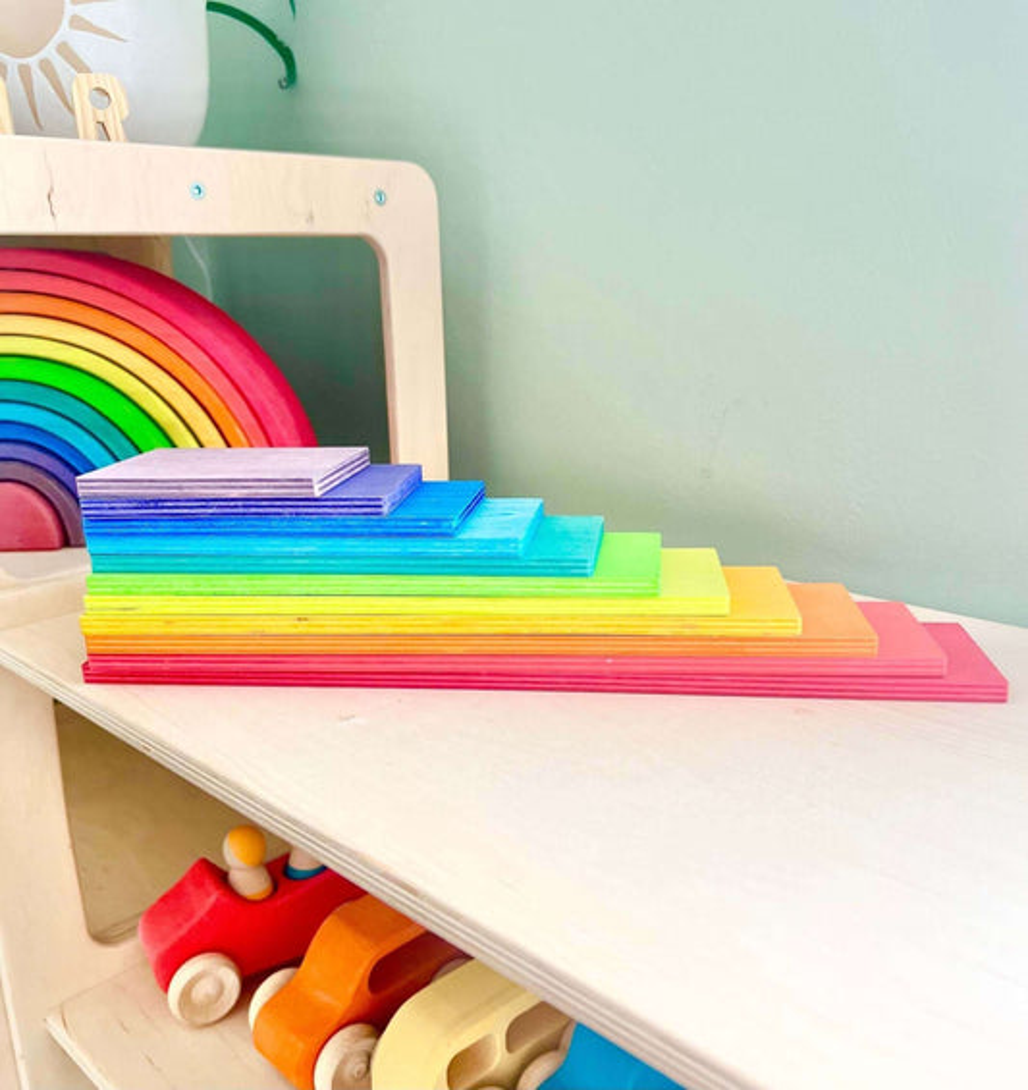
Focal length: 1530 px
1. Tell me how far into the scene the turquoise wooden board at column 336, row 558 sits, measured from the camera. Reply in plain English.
The distance from the camera to the turquoise wooden board at column 336, row 558 is 66.0 cm.
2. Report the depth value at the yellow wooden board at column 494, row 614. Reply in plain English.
The yellow wooden board at column 494, row 614 is at a depth of 65.1 cm.
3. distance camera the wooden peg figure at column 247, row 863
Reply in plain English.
The wooden peg figure at column 247, row 863 has a depth from the camera of 77.0 cm.
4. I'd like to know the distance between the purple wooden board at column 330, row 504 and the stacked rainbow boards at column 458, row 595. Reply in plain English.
The purple wooden board at column 330, row 504 and the stacked rainbow boards at column 458, row 595 are 6.7 cm apart.
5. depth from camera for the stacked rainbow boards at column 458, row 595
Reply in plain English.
Seen from the camera, the stacked rainbow boards at column 458, row 595 lies at a depth of 65.5 cm.
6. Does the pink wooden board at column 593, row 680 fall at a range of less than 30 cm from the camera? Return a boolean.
false
